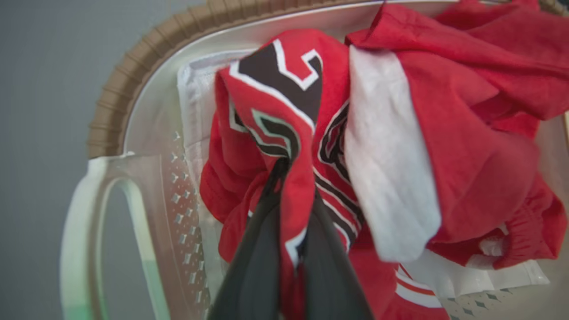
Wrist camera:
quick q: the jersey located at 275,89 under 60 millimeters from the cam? no
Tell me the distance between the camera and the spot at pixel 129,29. 233 millimeters
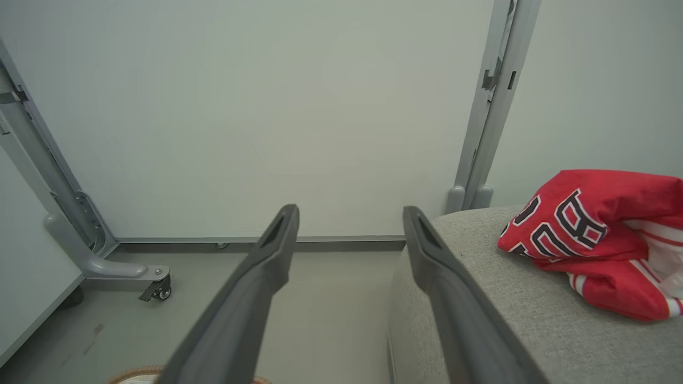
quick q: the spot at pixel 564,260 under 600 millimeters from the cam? yes
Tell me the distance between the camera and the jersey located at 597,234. 213 millimeters
